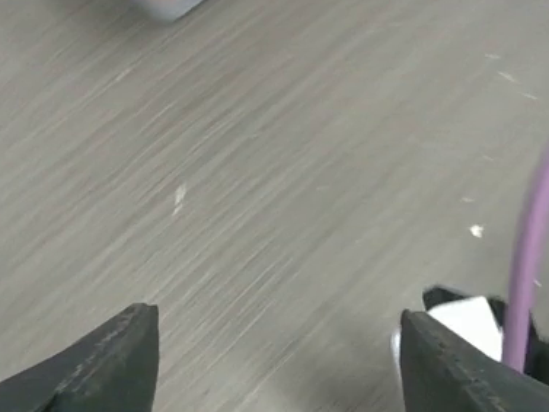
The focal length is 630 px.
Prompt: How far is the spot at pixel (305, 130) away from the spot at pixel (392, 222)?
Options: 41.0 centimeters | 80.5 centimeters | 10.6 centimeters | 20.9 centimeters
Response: 10.6 centimeters

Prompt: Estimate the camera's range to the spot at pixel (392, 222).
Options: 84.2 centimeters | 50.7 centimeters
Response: 50.7 centimeters

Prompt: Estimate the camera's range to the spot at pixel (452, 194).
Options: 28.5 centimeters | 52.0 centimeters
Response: 52.0 centimeters

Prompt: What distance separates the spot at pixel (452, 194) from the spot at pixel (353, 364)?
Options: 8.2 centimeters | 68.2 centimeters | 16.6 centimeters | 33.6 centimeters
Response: 16.6 centimeters

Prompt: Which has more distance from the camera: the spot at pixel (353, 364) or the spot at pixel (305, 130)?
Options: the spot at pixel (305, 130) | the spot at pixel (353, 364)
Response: the spot at pixel (305, 130)

